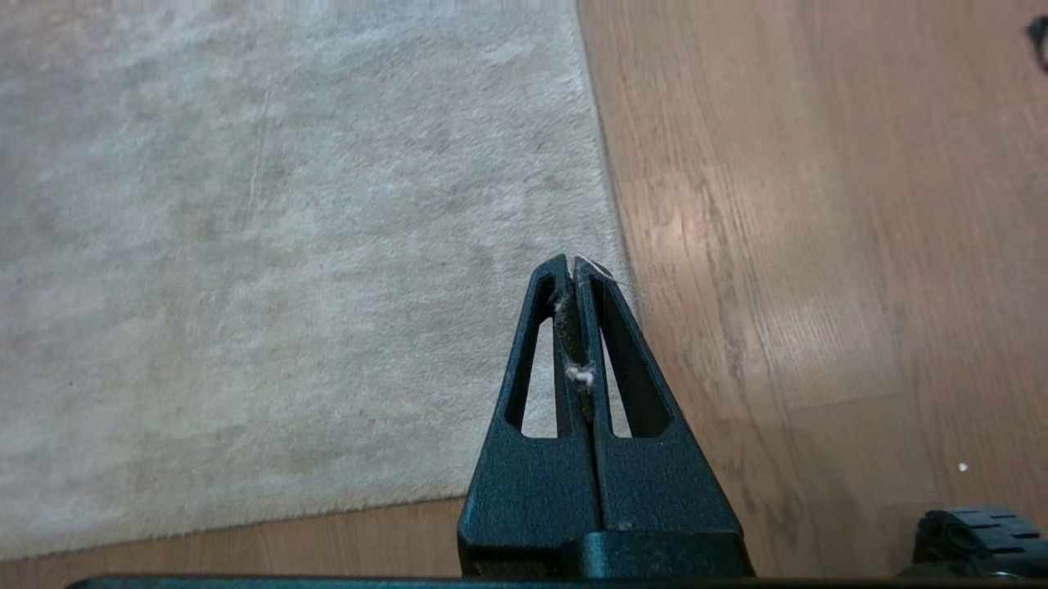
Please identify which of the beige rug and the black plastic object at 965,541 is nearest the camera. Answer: the black plastic object
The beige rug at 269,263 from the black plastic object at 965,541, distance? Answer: 80.6 cm
